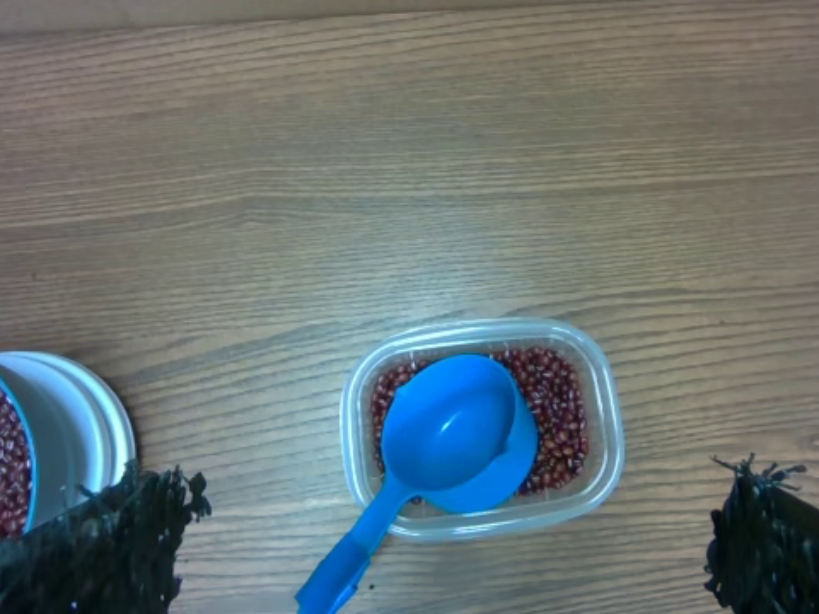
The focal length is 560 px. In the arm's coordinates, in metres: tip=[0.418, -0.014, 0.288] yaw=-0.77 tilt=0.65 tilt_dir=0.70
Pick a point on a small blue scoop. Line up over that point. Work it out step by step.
Small blue scoop: at (459, 432)
Where the gripper would land: (429, 452)
Offset right in the picture ≈ 0.015 m
Offset up in the picture ≈ 0.010 m
Picture right, in the arm's axes = (cos(yaw), sin(yaw)) = (cos(-0.77), sin(-0.77)) = (0.718, -0.696)
Picture up, in the arm's axes = (-sin(yaw), cos(yaw)) = (0.696, 0.718)
Move = offset right * picture right + offset up * picture up = 0.015 * (0.718, -0.696) + 0.010 * (0.696, 0.718) = (0.018, -0.003) m
Target = tip + move = (0.418, -0.014) + (0.018, -0.003) = (0.436, -0.017) m
Length of the move = sqrt(0.018^2 + (-0.003)^2) = 0.018 m
Lined up already (within 0.02 m)? 0.018 < 0.02, so yes
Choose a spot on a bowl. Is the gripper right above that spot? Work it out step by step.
Bowl: at (437, 341)
Where the gripper would land: (429, 452)
Offset right in the picture ≈ 0.004 m
Offset up in the picture ≈ 0.061 m
Picture right, in the arm's axes = (cos(yaw), sin(yaw)) = (cos(-0.77), sin(-0.77)) = (0.718, -0.696)
Picture up, in the arm's axes = (-sin(yaw), cos(yaw)) = (0.696, 0.718)
Move = offset right * picture right + offset up * picture up = 0.004 * (0.718, -0.696) + 0.061 * (0.696, 0.718) = (0.045, 0.041) m
Target = tip + move = (0.418, -0.014) + (0.045, 0.041) = (0.463, 0.027) m
Length of the move = sqrt(0.045^2 + 0.041^2) = 0.061 m
Lined up (within 0.02 m)? 0.061 >= 0.02, so no
